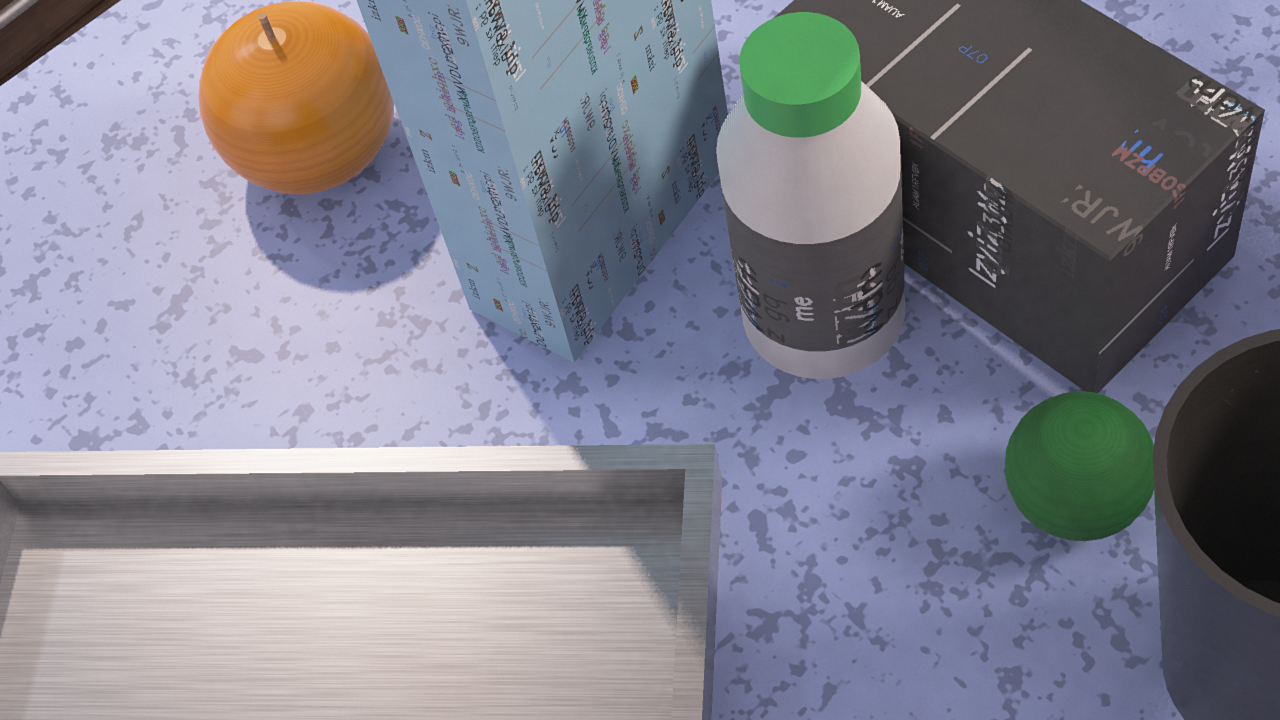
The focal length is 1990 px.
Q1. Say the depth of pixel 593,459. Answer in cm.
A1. 54.8

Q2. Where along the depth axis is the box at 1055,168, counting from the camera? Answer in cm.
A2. 52.1

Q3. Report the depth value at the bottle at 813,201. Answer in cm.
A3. 50.8

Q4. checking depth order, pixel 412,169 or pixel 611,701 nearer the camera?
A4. pixel 611,701

